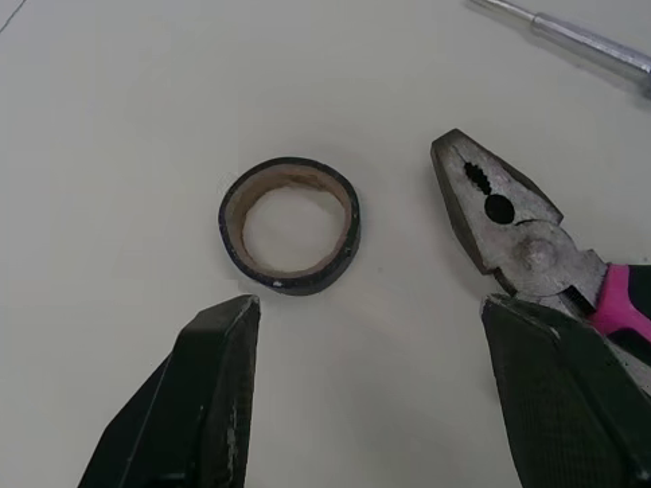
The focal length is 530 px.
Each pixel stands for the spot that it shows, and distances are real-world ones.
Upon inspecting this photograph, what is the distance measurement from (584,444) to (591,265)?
0.082 meters

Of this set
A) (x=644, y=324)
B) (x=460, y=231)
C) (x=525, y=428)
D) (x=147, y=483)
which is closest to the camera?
(x=147, y=483)

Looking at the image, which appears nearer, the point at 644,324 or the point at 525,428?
the point at 525,428

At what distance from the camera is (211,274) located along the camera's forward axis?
16.6cm

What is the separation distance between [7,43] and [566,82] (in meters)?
0.210

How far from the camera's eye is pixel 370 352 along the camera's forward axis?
14.9 cm

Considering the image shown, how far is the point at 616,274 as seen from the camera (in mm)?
136

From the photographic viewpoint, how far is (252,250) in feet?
0.543

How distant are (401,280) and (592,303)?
0.051m

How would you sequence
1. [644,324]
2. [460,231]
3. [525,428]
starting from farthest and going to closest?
[460,231]
[644,324]
[525,428]

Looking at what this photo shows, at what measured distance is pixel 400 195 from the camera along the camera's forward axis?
16.3cm

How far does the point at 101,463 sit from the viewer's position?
0.204 ft

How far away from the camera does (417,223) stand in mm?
160

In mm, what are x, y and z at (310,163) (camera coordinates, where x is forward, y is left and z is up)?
(161, 5, 24)

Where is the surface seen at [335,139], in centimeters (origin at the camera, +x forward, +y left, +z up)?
(17.1, -0.3, 3.4)

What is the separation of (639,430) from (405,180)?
112 millimetres

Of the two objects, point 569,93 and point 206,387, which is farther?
point 569,93

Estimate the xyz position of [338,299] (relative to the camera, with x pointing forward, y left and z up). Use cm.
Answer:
(15.7, -0.4, -1.6)

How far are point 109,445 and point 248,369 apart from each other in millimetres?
30

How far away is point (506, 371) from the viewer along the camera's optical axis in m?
0.096

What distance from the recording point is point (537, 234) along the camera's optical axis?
0.141 m

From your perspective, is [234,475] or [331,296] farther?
[331,296]

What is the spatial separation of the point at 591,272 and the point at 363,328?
0.062m
